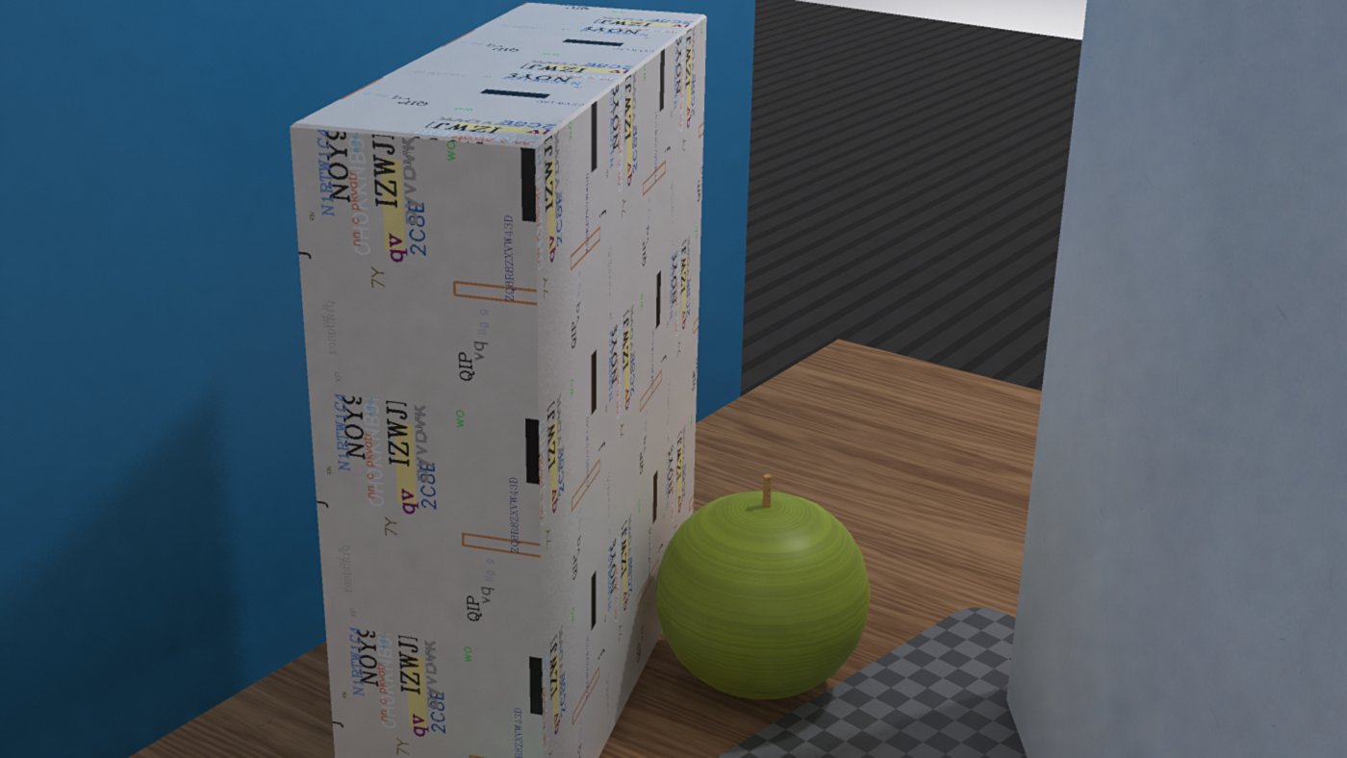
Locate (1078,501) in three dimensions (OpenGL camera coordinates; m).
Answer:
(0.107, -0.033, -0.442)

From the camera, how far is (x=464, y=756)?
0.438 m

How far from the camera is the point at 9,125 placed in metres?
0.478

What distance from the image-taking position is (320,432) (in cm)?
41.1

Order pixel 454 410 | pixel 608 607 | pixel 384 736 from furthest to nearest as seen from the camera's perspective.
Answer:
pixel 608 607
pixel 384 736
pixel 454 410

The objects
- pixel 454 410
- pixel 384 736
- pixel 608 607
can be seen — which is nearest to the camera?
pixel 454 410

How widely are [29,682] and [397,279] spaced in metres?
0.234

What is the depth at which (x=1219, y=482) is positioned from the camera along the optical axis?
33.6 centimetres

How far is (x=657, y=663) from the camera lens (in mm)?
542

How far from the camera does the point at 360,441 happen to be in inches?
16.09

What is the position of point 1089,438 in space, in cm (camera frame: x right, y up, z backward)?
(10.8, -1.5, -43.1)

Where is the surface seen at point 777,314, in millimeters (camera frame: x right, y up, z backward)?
(171, 107, -2736)

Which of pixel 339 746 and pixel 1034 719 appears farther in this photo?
pixel 1034 719

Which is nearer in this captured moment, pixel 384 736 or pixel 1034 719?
pixel 384 736

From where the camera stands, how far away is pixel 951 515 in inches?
25.30

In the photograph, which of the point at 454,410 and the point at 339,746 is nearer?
the point at 454,410

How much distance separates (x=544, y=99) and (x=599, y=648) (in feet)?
0.528

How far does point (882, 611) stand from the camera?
0.575 metres

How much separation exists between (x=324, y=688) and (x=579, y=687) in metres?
0.108

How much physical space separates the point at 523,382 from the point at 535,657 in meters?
0.075

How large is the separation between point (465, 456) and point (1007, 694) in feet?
0.690

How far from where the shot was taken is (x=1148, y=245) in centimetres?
38.4

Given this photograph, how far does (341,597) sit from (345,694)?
0.097 ft
